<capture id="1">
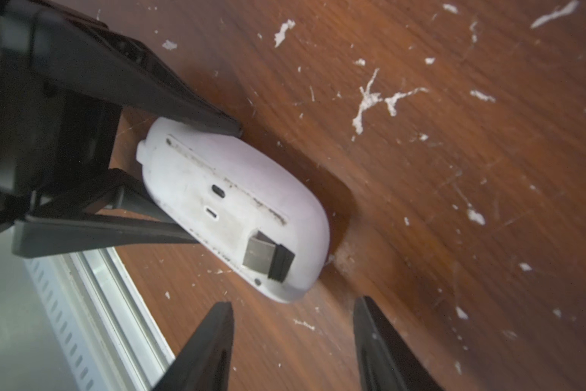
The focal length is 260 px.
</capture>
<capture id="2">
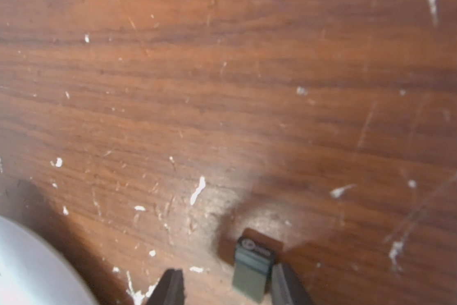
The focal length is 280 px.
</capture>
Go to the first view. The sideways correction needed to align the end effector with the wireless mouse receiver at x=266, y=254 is 0.8 centimeters left.
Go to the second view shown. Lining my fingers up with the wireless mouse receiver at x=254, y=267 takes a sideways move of 1.2 centimeters right.
